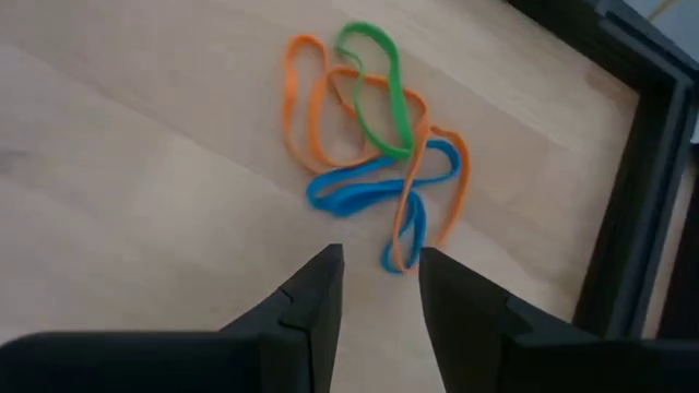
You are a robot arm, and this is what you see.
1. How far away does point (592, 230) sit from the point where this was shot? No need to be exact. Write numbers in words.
Eight inches
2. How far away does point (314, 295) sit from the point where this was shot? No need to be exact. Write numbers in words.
Three inches
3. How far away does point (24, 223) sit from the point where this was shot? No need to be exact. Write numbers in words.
Five inches
